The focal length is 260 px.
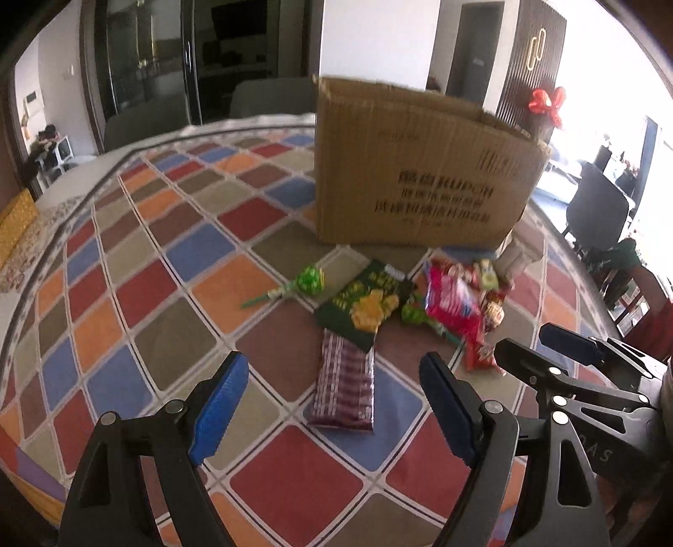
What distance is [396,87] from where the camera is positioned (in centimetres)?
23.9

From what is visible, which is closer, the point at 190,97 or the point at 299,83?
the point at 299,83

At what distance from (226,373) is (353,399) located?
101mm

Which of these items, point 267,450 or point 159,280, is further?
point 159,280

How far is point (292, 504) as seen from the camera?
12.2cm

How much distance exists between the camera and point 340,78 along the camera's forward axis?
23.1 centimetres

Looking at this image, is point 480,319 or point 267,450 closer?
point 267,450

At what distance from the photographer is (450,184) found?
0.668ft

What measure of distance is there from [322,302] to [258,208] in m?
0.158

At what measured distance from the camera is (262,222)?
0.936ft

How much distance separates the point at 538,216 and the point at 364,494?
522 millimetres

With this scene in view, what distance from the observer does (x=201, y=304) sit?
0.211 m

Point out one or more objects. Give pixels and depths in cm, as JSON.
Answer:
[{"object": "maroon striped pack", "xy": [345, 383], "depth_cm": 17.1}, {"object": "green lollipop", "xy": [309, 279], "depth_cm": 21.0}, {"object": "dark green pack", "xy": [361, 306], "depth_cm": 20.3}, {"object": "checked tablecloth", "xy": [139, 274], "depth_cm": 22.7}, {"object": "open cardboard box", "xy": [416, 168], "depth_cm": 19.2}]

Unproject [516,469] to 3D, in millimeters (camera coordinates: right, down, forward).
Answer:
(146, 146, 127)

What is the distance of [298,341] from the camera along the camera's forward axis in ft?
0.652

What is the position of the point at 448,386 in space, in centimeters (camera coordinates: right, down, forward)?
(4.1, 3.6, 8.2)

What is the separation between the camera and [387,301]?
208 mm

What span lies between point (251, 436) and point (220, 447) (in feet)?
0.080
